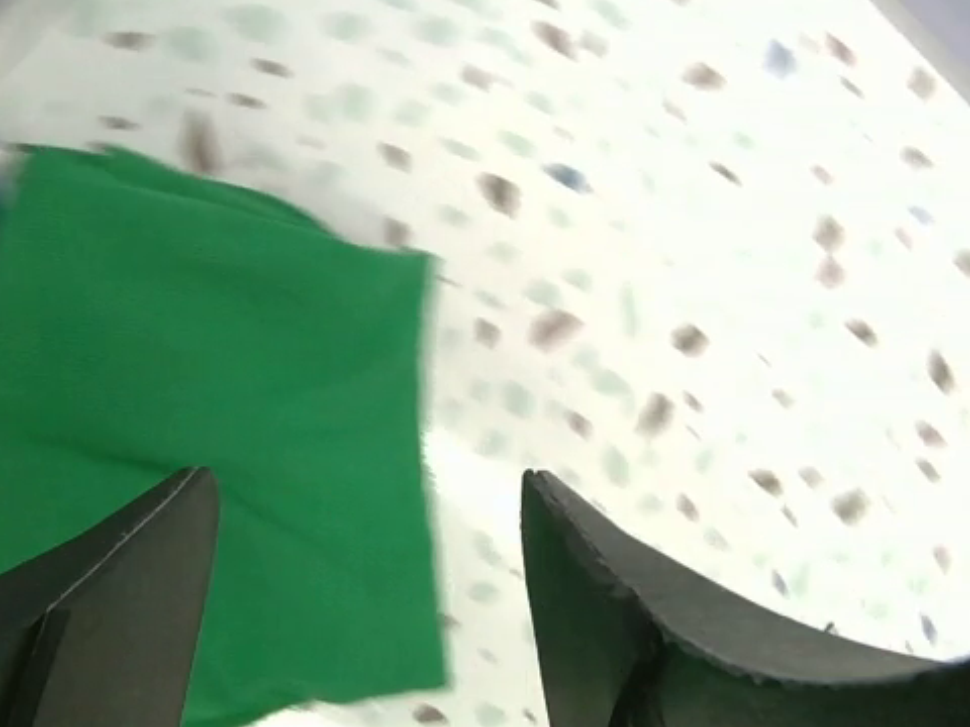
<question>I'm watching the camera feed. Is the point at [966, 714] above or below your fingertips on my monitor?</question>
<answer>below</answer>
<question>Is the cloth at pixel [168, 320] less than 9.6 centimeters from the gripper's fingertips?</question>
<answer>no</answer>
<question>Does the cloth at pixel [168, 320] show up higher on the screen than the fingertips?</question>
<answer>yes</answer>
